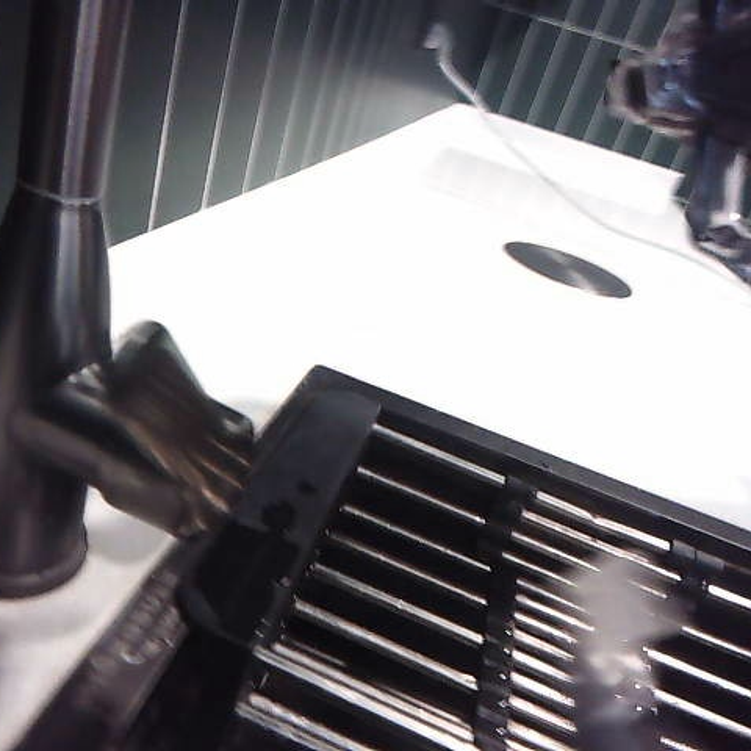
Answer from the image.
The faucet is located 15 cm from the end effector's fingertips.
